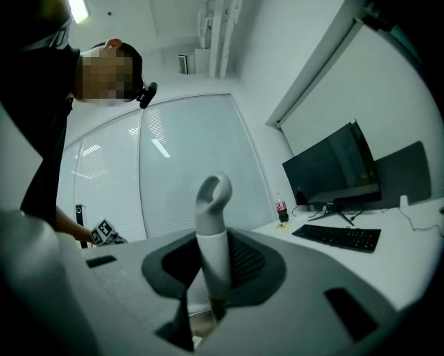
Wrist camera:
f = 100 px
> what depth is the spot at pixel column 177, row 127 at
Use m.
0.992 m.
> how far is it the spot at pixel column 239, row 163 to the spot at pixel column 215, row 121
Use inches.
20.5 in.
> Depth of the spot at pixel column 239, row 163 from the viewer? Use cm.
96.7 cm.
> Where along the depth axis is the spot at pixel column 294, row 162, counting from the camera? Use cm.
64.7 cm.
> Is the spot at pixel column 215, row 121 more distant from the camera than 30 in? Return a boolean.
True
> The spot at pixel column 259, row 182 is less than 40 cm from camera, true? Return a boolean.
False
